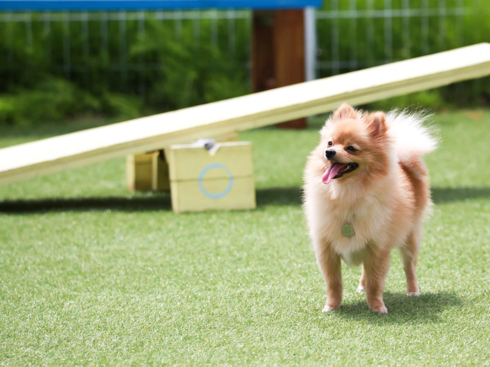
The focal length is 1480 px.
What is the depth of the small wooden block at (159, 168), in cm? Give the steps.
Endpoints: (161, 149), (160, 190)
True size ≈ 25.4 cm
Size in the image = sqrt((161 - 160)^2 + (190 - 149)^2) = 41 px
Depth = focal length * true size / size in the image = 1480 * 25.4 / 41 = 916.9 cm
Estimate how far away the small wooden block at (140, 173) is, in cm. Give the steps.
Endpoints: (143, 153), (143, 191)
True size ≈ 23.6 cm
Size in the image = 191 - 153 = 38 px
Depth = focal length * true size / size in the image = 1480 * 23.6 / 38 = 919.2 cm
